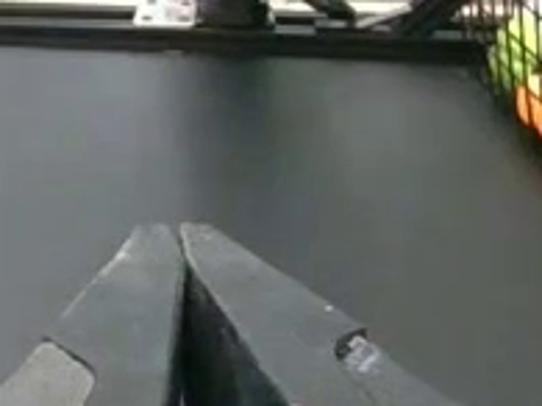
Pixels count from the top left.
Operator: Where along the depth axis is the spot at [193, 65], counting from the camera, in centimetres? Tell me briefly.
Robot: The distance between the lens and the spot at [193, 65] is 65.0 cm.
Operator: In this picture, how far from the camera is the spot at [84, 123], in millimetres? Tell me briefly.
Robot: The distance between the lens and the spot at [84, 123] is 550 mm.
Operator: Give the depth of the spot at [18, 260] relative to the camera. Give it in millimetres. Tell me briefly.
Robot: The distance between the lens and the spot at [18, 260] is 414 mm.
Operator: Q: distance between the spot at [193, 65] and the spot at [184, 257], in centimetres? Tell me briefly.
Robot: Measured in 3D, the distance from the spot at [193, 65] to the spot at [184, 257] is 56.4 cm.
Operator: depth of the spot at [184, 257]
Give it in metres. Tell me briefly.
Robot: Along the camera's viewing axis, the spot at [184, 257] is 0.098 m out.
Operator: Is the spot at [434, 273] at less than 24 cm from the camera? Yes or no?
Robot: No.
